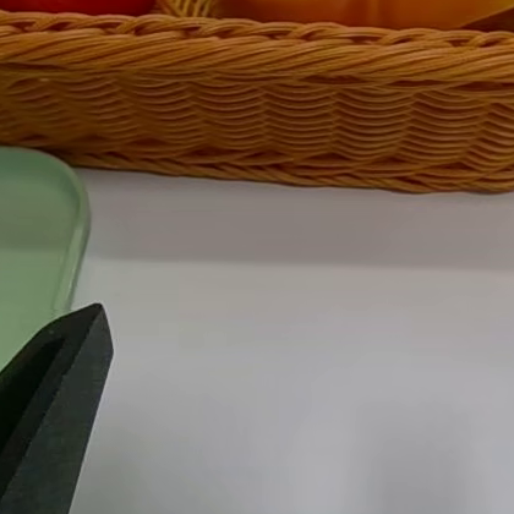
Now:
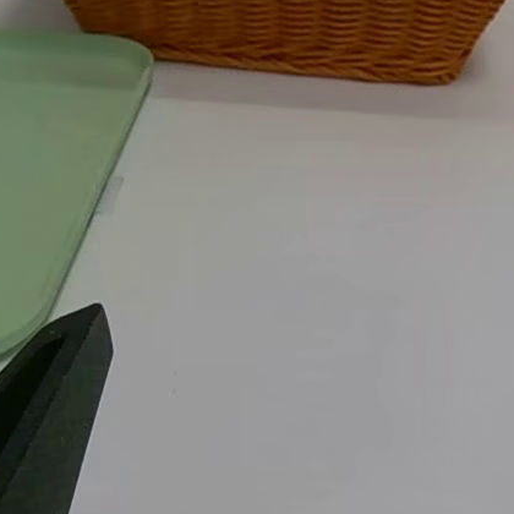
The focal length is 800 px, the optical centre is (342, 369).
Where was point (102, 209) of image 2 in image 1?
out of view
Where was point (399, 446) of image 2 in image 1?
out of view
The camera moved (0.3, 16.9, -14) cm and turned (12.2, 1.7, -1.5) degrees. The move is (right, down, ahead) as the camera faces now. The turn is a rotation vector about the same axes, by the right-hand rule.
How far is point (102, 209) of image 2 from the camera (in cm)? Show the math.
In image 1: out of view, so can't triangulate
Depth ~ 36.0 cm
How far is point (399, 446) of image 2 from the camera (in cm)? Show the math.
In image 1: out of view, so can't triangulate
Depth ~ 27.2 cm
